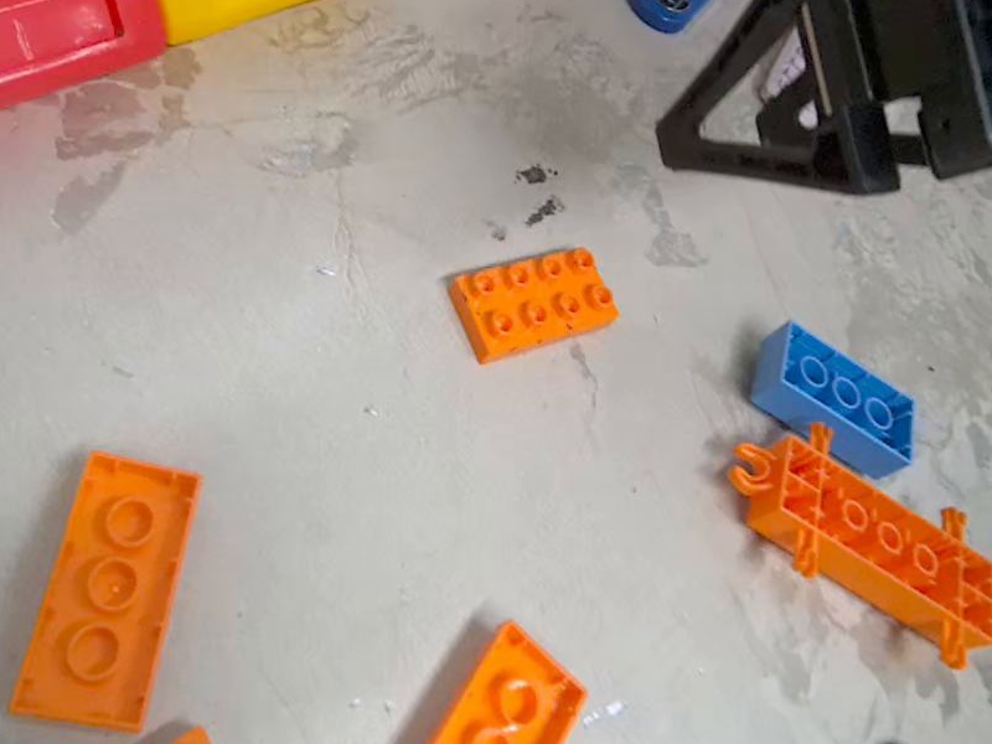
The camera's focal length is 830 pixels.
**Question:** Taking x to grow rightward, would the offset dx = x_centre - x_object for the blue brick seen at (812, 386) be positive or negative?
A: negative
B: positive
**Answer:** A

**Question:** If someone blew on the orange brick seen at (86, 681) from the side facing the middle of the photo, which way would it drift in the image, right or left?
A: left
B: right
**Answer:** A

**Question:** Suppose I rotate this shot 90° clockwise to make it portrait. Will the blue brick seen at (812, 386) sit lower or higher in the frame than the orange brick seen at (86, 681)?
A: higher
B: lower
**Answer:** B

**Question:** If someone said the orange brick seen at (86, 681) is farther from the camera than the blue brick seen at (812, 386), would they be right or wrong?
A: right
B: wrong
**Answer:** B

